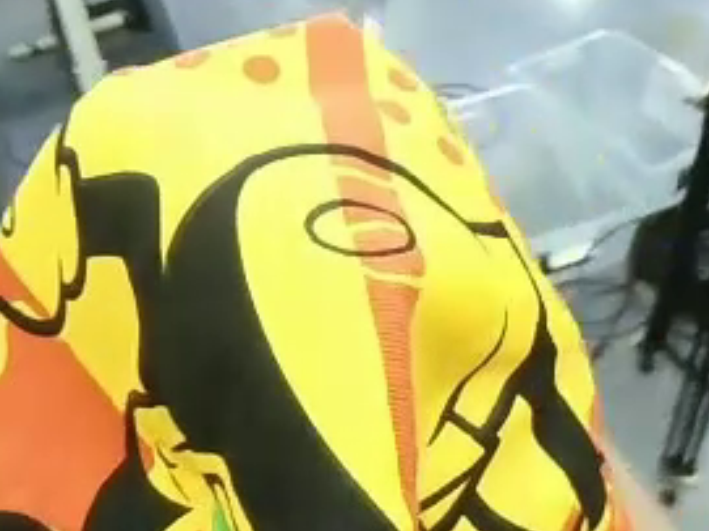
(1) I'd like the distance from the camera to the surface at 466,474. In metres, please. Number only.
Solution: 0.13
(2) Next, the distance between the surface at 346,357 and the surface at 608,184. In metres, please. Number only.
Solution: 2.02
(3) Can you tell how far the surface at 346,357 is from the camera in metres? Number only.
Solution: 0.12
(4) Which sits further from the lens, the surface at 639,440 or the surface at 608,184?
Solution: surface at 608,184
